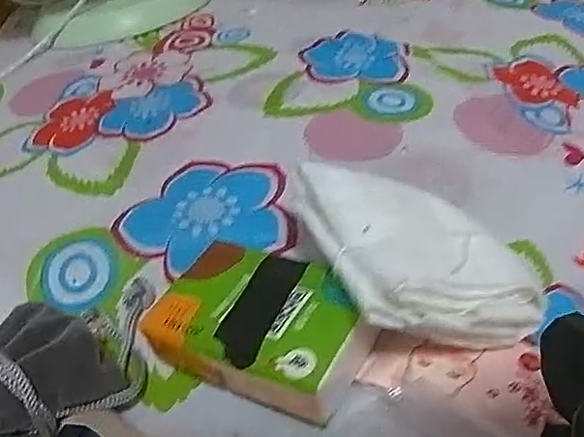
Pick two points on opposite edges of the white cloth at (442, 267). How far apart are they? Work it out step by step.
True size: about 8.3 cm
Edges: (311, 233), (542, 294)
Size in pixels = sqrt((542 - 311)^2 + (294 - 233)^2) = 239 px
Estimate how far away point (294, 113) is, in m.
0.34
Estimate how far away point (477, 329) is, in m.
0.19
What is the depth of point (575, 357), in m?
0.09
